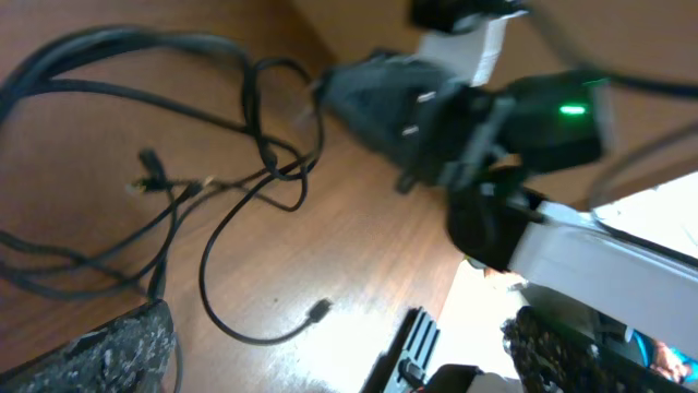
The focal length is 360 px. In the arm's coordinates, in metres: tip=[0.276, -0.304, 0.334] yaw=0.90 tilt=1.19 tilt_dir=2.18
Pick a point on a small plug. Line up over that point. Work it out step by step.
Small plug: pixel (319, 311)
Where the gripper would land: below the image
Offset right in the image ≈ 0.211 m
Offset up in the image ≈ 0.142 m
Image right, in the arm's axes = (cos(yaw), sin(yaw)) = (cos(0.90), sin(0.90)) = (0.622, 0.783)
Image up, in the arm's axes = (-sin(yaw), cos(yaw)) = (-0.783, 0.622)
Move = offset right × image right + offset up × image up = 0.211 × (0.622, 0.783) + 0.142 × (-0.783, 0.622) = (0.020, 0.254) m
Goal = tip + move = (0.276, -0.304) + (0.020, 0.254) = (0.296, -0.050) m
Length of the move = √(0.020² + 0.254²) = 0.255 m
Lined up before moving (within 0.02 m)? 0.255 ≥ 0.02, so no
